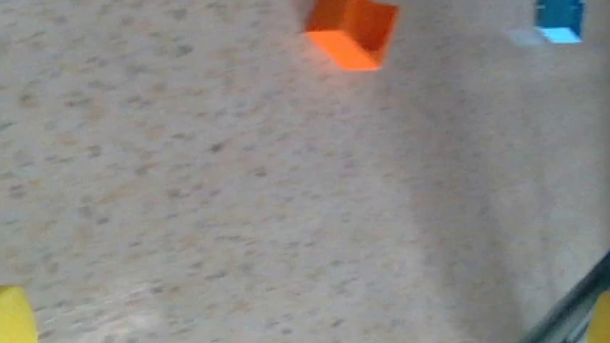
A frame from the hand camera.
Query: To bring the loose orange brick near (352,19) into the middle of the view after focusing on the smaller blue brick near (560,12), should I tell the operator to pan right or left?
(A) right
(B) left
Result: (B) left
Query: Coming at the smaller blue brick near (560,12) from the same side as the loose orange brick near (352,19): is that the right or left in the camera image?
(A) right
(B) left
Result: (B) left
